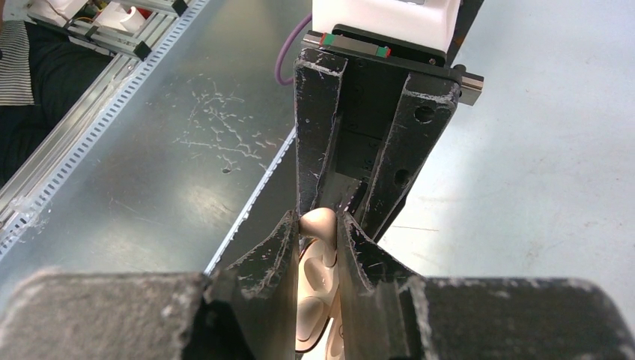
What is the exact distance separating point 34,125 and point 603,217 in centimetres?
106.7

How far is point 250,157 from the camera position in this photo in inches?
18.46

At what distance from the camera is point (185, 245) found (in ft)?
1.433

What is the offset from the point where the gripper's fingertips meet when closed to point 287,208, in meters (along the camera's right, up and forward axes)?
(-0.041, -0.019, 0.270)

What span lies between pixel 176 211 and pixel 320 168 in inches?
14.74

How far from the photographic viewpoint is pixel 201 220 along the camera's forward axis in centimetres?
44.6

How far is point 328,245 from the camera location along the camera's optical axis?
14.3 cm

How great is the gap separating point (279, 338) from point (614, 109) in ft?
1.545

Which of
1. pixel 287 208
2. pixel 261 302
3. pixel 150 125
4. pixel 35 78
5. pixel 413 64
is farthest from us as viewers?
pixel 35 78

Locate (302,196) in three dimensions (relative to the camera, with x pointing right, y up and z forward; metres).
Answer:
(-0.009, -0.008, 0.163)

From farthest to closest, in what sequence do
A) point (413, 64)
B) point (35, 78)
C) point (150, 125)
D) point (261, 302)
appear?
point (35, 78), point (150, 125), point (413, 64), point (261, 302)

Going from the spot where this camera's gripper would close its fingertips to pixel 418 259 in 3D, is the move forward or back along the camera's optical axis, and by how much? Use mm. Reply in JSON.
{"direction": "forward", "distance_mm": 211}

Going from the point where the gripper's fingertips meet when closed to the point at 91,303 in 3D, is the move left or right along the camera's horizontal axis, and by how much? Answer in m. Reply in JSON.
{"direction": "left", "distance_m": 0.023}

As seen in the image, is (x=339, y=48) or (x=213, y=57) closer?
(x=339, y=48)

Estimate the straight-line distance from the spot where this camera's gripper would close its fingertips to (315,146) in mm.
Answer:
34

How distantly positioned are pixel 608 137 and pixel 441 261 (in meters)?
0.238

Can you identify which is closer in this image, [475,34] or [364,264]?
[364,264]

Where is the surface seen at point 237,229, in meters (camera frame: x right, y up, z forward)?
(-0.110, -0.065, 0.426)

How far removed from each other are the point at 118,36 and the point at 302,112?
0.693 metres

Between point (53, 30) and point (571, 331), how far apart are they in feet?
3.442

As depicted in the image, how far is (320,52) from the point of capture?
13.1 cm

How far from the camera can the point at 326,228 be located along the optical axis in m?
0.138

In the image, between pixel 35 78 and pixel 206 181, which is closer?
pixel 206 181

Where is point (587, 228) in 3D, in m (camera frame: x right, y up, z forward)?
(0.278, -0.050, 0.332)

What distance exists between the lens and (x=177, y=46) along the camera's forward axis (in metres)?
0.622

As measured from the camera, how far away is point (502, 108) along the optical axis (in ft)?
1.337

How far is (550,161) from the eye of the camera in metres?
0.368
